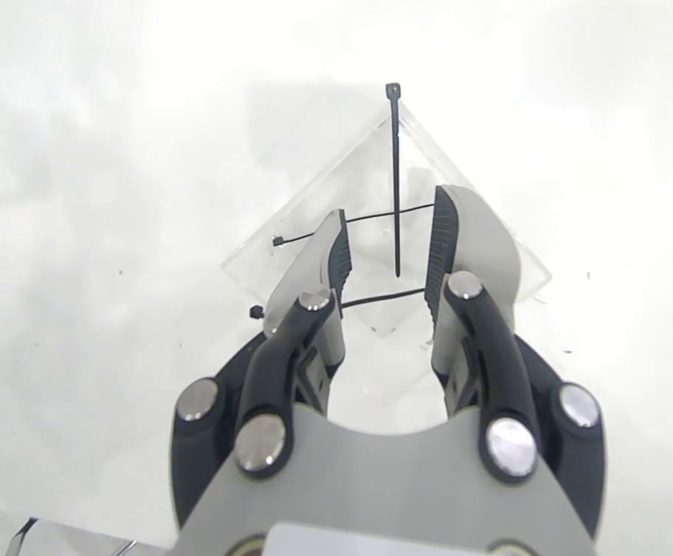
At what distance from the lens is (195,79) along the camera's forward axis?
14.6cm

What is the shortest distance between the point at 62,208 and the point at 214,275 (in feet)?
0.253

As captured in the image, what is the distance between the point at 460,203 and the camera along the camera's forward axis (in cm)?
9.8

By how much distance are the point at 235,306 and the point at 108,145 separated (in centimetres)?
9.8

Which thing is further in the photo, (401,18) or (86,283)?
(86,283)

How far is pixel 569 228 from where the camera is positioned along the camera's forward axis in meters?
0.151

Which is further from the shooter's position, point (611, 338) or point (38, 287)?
point (38, 287)

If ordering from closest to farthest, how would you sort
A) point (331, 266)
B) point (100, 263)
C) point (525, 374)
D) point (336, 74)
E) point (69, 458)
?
point (525, 374) < point (331, 266) < point (336, 74) < point (100, 263) < point (69, 458)

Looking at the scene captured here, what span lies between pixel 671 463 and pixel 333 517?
0.882 feet

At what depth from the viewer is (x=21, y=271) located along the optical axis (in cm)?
19.6

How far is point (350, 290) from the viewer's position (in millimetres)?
180

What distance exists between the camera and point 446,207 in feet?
0.332

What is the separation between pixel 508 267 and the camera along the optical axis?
89mm

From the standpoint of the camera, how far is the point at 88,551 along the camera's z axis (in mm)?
1372

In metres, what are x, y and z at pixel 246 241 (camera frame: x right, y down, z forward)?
(-0.044, -0.021, 0.175)

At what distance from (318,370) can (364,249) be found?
89 millimetres

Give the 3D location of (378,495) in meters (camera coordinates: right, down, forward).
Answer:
(0.008, 0.035, 0.063)

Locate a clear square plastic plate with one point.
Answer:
(344,176)
